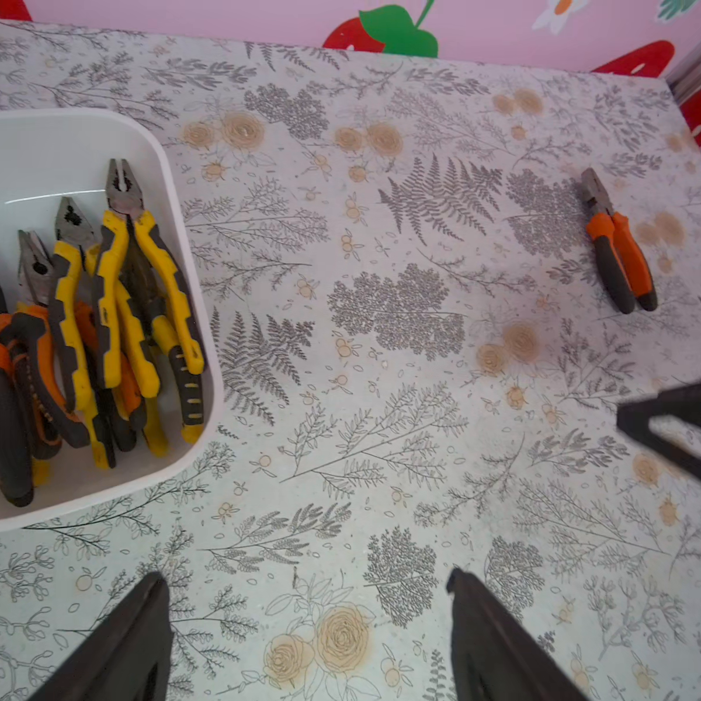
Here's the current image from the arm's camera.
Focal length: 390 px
Q: how much do we translate the arm in the plane perpendicular to the gripper's axis to target the box located at 17,125
A. right: 0.20m; up: 0.10m
B. left: 0.20m; up: 0.10m
C. left: 0.20m; down: 0.10m
D. right: 0.20m; down: 0.10m
A: B. left: 0.20m; up: 0.10m
Q: Along the tool's pointing axis, how far past the tip is the pliers located at 89,340?
A. 0.17m
B. 0.08m
A: A. 0.17m
Q: Report the distance the box located at 17,125 lies ahead of the fingertips along the gripper's heading.
A. 0.35m
B. 0.24m
A: B. 0.24m
Q: Is the target, the pliers located at 89,340, left or right of where the fingers are?
A. left
B. right
A: A. left
